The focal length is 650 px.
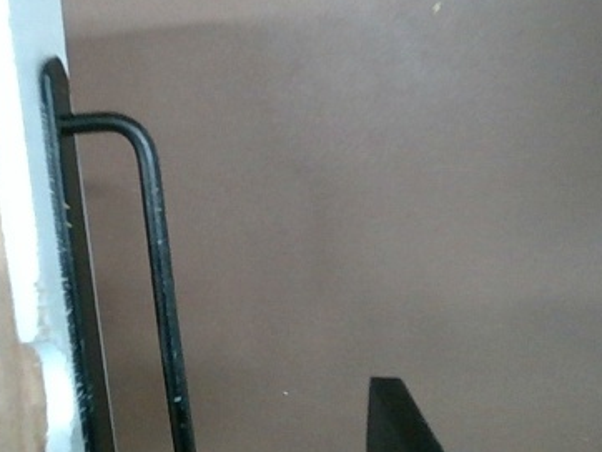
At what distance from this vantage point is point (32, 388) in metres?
0.214

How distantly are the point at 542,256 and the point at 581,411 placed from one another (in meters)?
0.093

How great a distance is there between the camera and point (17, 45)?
0.146 meters

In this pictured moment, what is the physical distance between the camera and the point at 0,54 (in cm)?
14.1

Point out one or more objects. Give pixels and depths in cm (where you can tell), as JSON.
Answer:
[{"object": "handle", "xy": [165, 294]}, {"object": "panel", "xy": [24, 181], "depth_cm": 14.3}]

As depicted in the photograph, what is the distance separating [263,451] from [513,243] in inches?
7.41

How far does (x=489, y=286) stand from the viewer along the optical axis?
0.392m

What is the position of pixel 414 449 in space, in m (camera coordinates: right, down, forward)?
(0.020, 0.041, 0.125)

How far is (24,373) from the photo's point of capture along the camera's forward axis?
21.4cm

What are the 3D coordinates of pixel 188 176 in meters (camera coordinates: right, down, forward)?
(-0.065, -0.028, 0.365)

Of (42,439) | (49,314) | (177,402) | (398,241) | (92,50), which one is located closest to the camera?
(49,314)

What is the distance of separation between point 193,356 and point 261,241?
78 millimetres

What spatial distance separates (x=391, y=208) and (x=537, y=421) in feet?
0.495

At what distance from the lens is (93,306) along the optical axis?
0.584 feet

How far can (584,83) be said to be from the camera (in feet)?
1.264

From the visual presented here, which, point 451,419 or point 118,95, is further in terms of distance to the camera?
point 451,419

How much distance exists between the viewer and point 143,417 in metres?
0.378

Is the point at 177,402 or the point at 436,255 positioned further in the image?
the point at 436,255
